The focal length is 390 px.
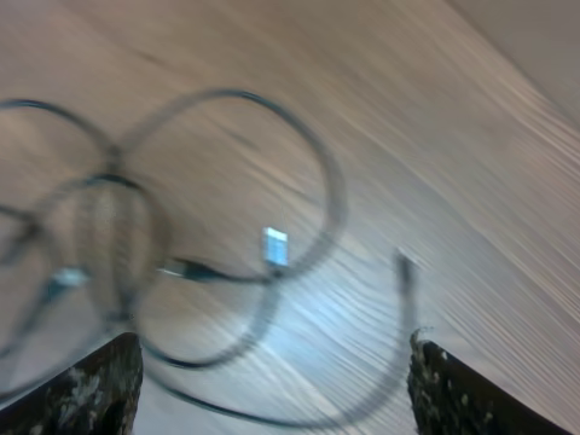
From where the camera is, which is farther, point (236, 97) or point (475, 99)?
point (475, 99)

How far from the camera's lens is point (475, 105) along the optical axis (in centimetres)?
40.1

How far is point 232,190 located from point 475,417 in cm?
29.7

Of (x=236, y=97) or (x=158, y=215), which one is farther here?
(x=236, y=97)

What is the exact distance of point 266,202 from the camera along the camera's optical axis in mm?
351

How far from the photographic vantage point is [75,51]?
33.7 centimetres

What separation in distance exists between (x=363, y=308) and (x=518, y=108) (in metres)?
0.267

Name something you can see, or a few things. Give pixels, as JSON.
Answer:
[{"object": "cables", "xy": [274, 247]}]

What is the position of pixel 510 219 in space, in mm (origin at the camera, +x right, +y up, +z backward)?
(219, -2, -393)

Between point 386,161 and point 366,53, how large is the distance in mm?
109

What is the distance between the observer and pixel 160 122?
343 millimetres

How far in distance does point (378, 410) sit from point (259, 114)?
0.939 ft

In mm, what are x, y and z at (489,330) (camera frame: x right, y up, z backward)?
(190, -107, -375)

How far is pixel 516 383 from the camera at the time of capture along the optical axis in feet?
1.225

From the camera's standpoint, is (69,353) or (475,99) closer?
(69,353)

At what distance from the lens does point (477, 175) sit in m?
0.392

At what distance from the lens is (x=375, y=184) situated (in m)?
0.371

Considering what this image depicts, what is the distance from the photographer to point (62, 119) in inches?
12.91
